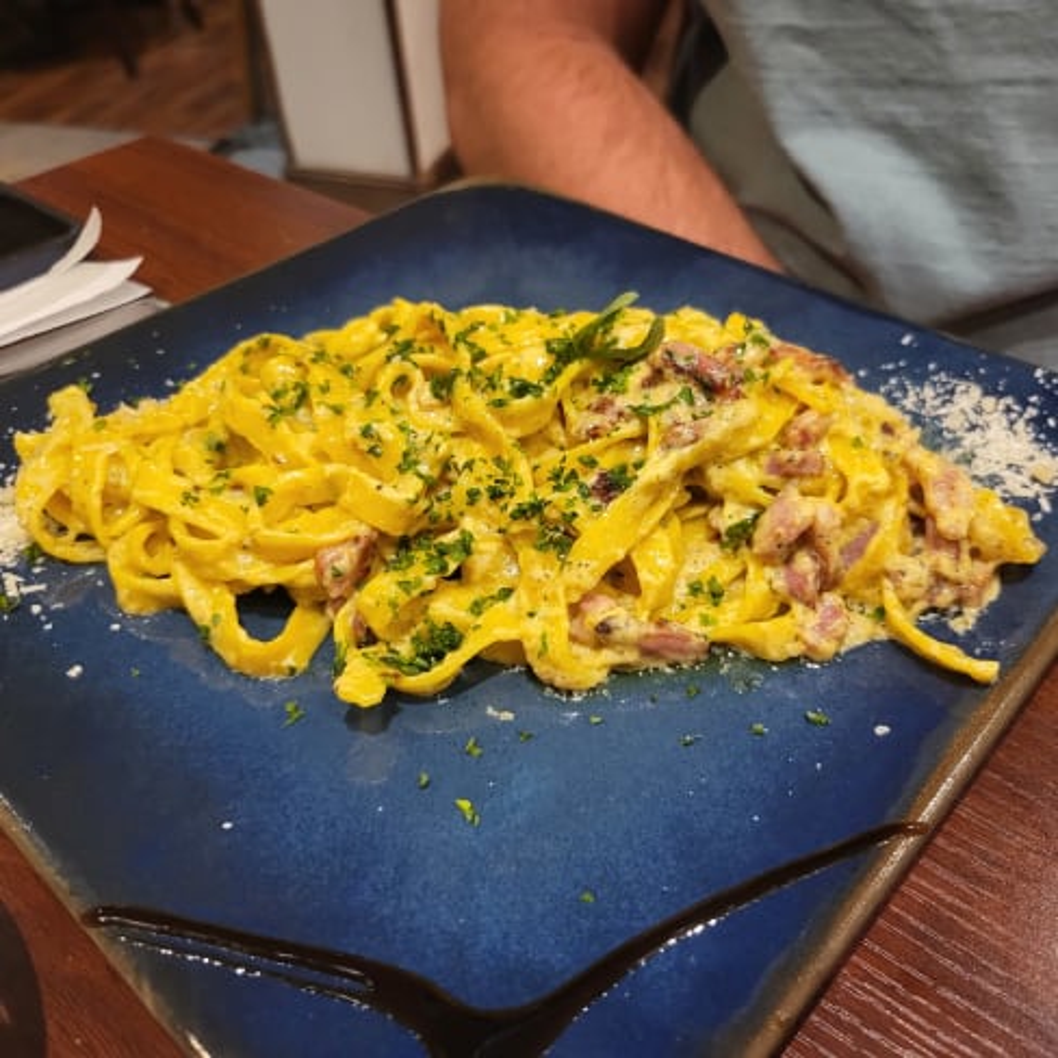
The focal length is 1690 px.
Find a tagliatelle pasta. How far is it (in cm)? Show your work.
Location: (519, 497)
Endpoints: (16, 488), (1022, 514)
Apparent size = √((1022 − 16)² + (514 − 488)²) = 1006 px
Physical size ≈ 24.5 cm
Depth = focal length × physical size / apparent size = 1690 × 24.5 / 1006 = 41.2 cm
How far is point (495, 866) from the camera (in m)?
0.35
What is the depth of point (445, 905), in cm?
34.0
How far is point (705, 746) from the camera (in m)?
0.37
